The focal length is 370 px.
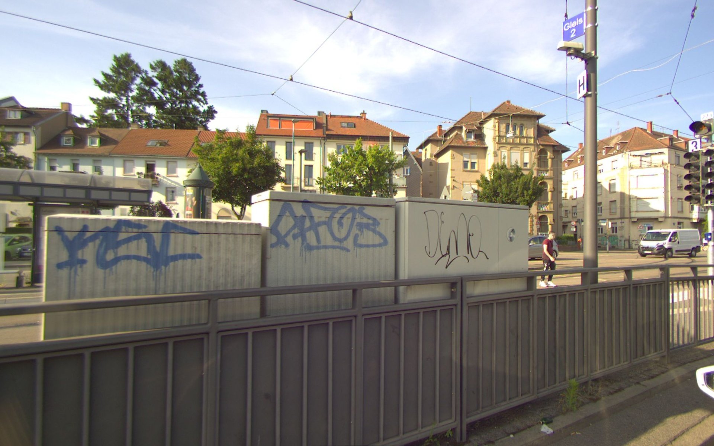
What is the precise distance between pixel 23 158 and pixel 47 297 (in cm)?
4006

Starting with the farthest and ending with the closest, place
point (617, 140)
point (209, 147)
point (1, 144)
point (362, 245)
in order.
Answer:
point (617, 140)
point (1, 144)
point (209, 147)
point (362, 245)

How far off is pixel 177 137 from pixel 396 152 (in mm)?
27012

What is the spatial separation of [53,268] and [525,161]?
4580 centimetres

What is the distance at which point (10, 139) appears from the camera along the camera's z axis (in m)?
34.2

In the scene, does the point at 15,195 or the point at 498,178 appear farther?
the point at 498,178

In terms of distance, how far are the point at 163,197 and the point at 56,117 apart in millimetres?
16533

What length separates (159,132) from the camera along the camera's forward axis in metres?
44.8

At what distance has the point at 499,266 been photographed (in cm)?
249

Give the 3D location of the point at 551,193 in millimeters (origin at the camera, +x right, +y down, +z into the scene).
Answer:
(24611, -3944, 47031)

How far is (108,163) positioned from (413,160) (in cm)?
4901

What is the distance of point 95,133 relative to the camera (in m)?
41.8

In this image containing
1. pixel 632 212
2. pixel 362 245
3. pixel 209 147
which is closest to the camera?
pixel 362 245

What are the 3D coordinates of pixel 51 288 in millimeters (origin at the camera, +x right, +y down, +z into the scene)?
(-7180, 1418, 8532)

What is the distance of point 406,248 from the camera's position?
210cm

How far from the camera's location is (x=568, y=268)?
282 cm

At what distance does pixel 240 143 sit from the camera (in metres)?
32.4

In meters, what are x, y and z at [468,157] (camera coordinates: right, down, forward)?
(13.68, -8.29, 45.90)

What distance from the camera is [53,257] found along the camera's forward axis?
34.3 feet

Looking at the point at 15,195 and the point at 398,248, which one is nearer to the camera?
the point at 398,248

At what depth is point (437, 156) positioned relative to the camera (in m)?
49.8

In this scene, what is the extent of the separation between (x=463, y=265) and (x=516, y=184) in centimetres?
3553

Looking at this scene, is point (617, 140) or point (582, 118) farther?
point (617, 140)
